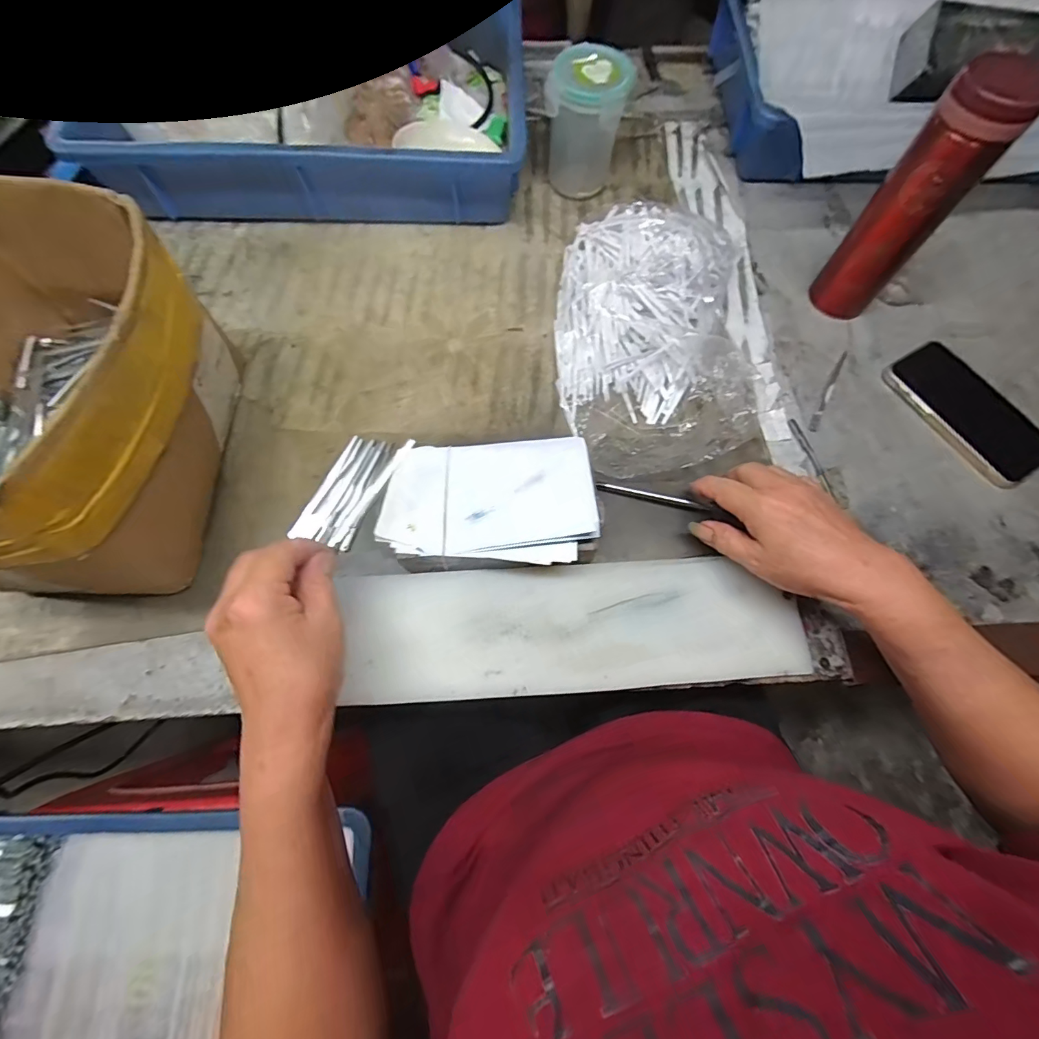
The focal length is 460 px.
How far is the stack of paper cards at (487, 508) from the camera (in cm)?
35.9
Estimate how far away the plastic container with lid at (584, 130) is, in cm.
48.2
